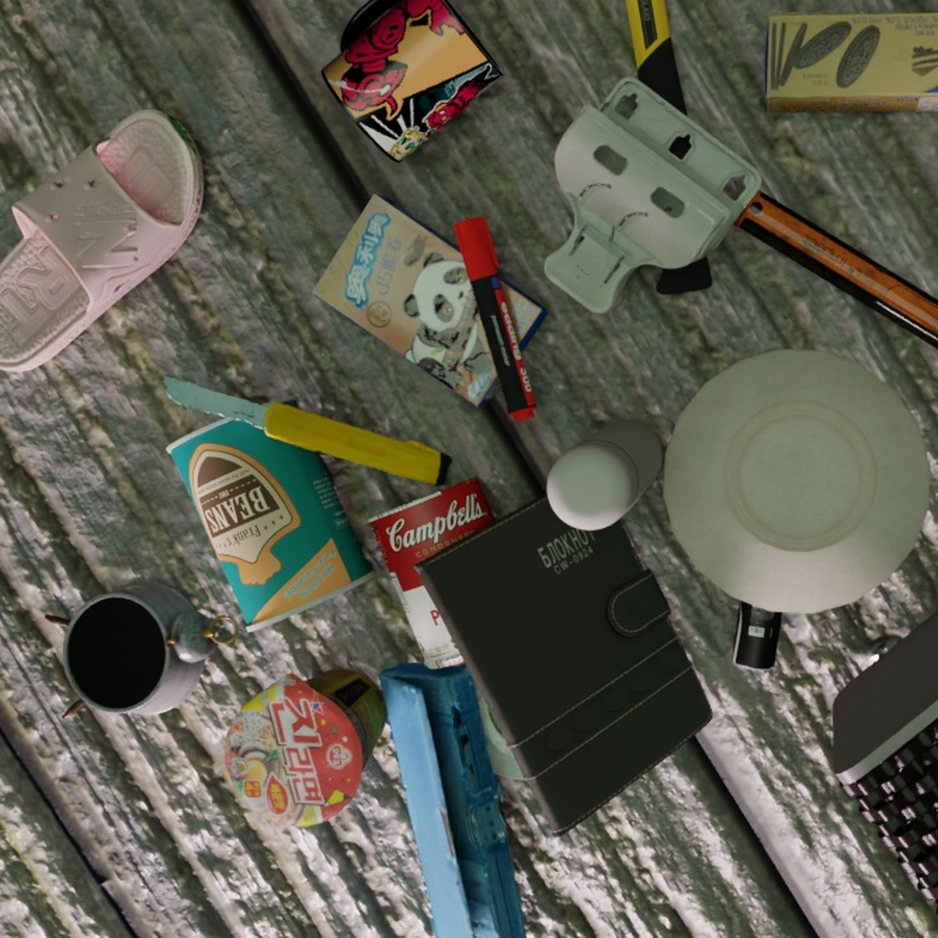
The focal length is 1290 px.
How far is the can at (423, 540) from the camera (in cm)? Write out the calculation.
Opposite edges: (400, 505), (461, 664)
Real span parallel to the image plane ~ 12.3 cm
Span in the image = sqrt((461 - 400)**2 + (664 - 505)**2) = 170 px
Depth = focal length * real span / span in the image = 1290 * 12.3 / 170 = 93.3 cm
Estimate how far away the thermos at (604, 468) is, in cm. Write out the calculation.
Opposite edges: (559, 519), (652, 426)
Real span parallel to the image plane ~ 8.6 cm
Span in the image = sqrt((652 - 559)**2 + (519 - 426)**2) = 132 px
Depth = focal length * real span / span in the image = 1290 * 8.6 / 132 = 84.0 cm
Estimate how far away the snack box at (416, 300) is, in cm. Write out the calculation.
Opposite edges: (351, 227), (525, 345)
Real span parallel to the image plane ~ 15.3 cm
Span in the image = sqrt((525 - 351)**2 + (345 - 227)**2) = 210 px
Depth = focal length * real span / span in the image = 1290 * 15.3 / 210 = 94.0 cm
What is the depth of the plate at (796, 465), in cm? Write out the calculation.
Opposite edges: (662, 483), (930, 483)
Real span parallel to the image plane ~ 18.9 cm
Span in the image = 930 - 662 = 268 px
Depth = focal length * real span / span in the image = 1290 * 18.9 / 268 = 91.0 cm
